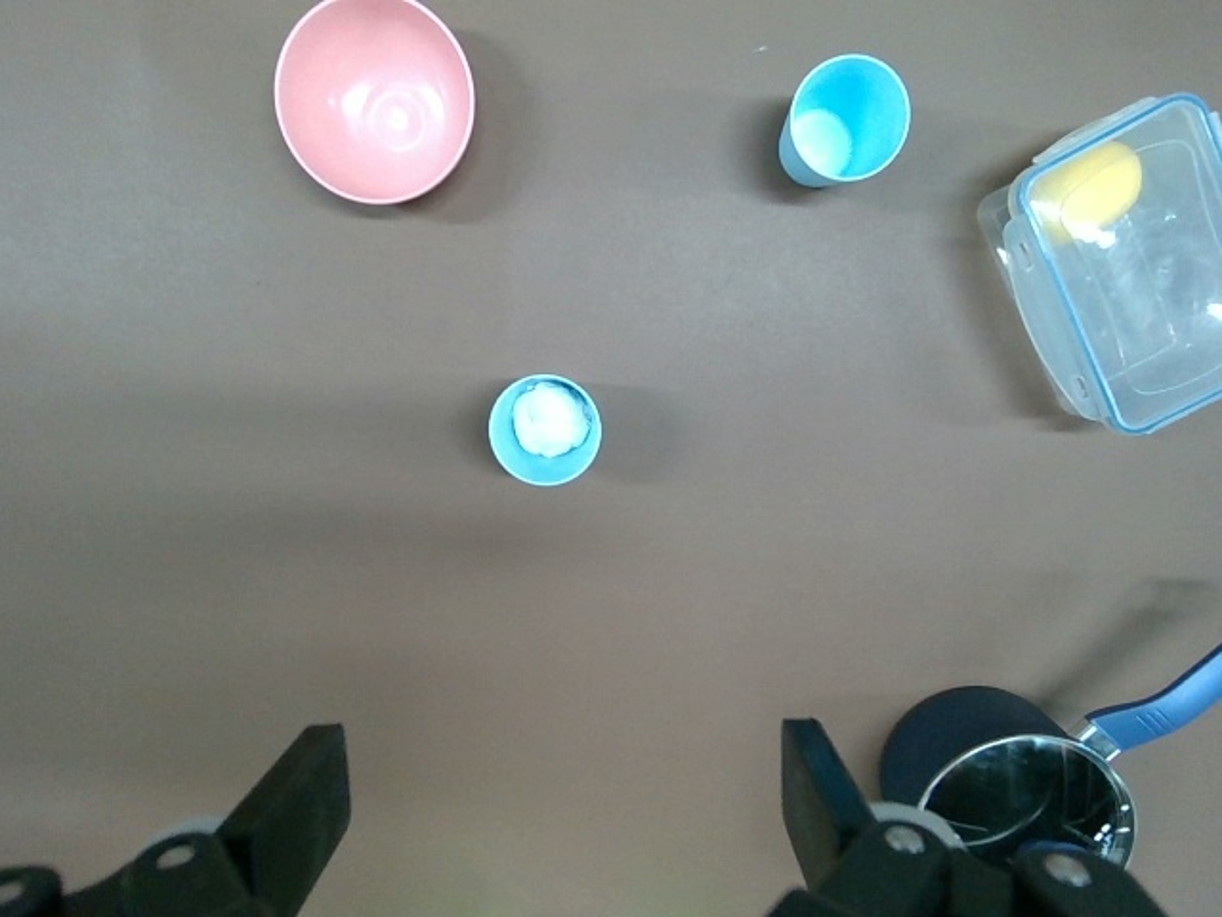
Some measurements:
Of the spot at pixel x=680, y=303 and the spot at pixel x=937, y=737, the spot at pixel x=680, y=303 is lower.
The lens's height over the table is fifty-eight centimetres.
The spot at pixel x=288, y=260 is zero centimetres above the table.
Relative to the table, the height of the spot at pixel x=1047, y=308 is six centimetres.
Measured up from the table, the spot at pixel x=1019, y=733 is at seven centimetres.
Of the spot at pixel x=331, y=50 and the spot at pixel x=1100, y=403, the spot at pixel x=1100, y=403 is higher.
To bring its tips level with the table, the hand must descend forty-three centimetres.
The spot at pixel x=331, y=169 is two centimetres above the table.
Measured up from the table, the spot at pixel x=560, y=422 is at two centimetres.
